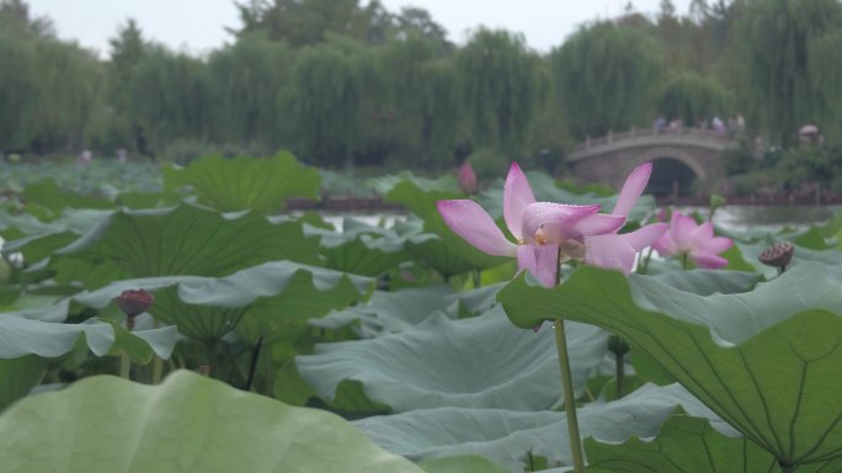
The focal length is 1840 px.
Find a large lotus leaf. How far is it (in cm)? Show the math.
Location: (457, 365)
Edges: (299, 370), (602, 357)
Size in pixels = √((602 - 299)² + (370 - 357)²) = 303 px
Real size ≈ 45.3 cm
Distance = focal length · real size / size in pixels = 1840 · 45.3 / 303 = 275.1 cm
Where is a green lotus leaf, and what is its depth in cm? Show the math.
Location: (527, 429)
Edges: (361, 429), (712, 414)
Size in pixels = √((712 - 361)² + (429 - 414)²) = 351 px
Real size ≈ 50.7 cm
Distance = focal length · real size / size in pixels = 1840 · 50.7 / 351 = 265.8 cm
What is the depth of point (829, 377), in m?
2.59
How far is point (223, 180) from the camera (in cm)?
320.2
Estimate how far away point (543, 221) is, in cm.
260.1
